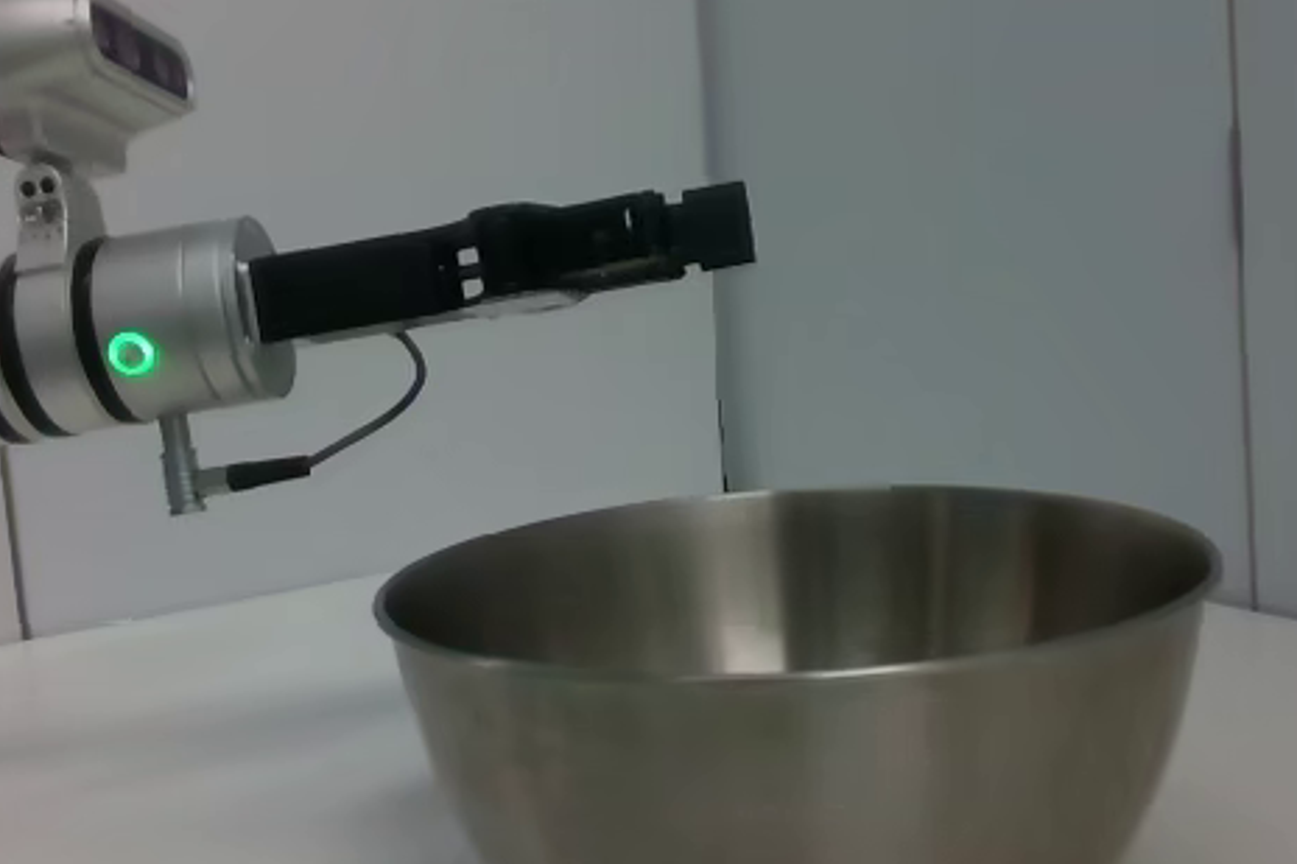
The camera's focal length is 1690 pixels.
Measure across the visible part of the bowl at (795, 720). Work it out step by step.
Physical size: about 17.8 cm
Edges: (430, 748), (1178, 728)
Size in the image = sqrt((1178 - 430)^2 + (748 - 728)^2) = 748 px
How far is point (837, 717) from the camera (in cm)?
34.9
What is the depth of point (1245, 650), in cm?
66.4
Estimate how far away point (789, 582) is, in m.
0.556
